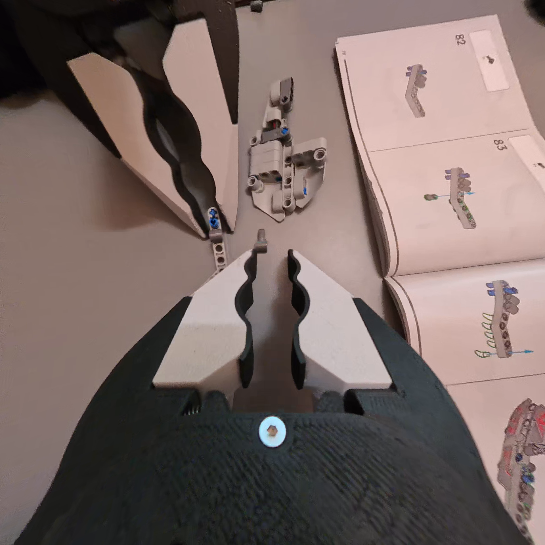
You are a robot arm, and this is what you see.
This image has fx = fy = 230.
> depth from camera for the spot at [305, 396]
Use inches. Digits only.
5.8
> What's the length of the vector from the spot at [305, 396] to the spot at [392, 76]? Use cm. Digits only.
24.4
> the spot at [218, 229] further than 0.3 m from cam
nope
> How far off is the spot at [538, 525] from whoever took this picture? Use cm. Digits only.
12.9
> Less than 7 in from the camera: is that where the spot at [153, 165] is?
yep
